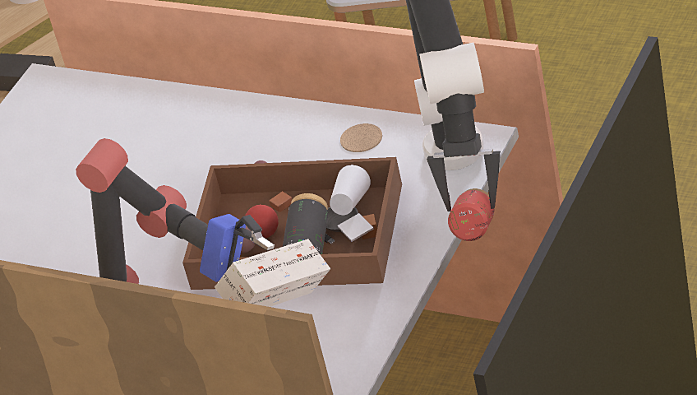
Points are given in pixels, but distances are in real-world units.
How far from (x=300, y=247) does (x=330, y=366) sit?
0.836 ft

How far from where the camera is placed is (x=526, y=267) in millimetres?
5448

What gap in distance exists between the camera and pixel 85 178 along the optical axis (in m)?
4.42

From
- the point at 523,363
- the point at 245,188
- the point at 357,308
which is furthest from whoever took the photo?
the point at 245,188

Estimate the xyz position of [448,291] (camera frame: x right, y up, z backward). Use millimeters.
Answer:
(238, -225, -5617)

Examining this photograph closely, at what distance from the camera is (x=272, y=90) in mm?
5401

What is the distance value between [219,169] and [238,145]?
0.586ft

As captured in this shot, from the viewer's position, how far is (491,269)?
5.50 meters

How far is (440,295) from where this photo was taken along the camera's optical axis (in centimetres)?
563.6

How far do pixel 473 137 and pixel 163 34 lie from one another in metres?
1.20

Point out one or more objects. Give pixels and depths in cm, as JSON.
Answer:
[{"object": "coaster", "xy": [361, 137], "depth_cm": 504.5}, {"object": "cup", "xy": [349, 188], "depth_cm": 479.3}]

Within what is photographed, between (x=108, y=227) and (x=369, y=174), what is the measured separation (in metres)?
0.64

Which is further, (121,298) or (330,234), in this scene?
(330,234)

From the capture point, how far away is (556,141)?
6.09 metres

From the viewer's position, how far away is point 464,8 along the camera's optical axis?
6.60 meters

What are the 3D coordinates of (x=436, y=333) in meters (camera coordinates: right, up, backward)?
(0.209, -0.325, -5.625)

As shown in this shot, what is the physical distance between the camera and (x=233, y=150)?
16.733 feet

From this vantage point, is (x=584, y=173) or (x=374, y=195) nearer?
(x=584, y=173)
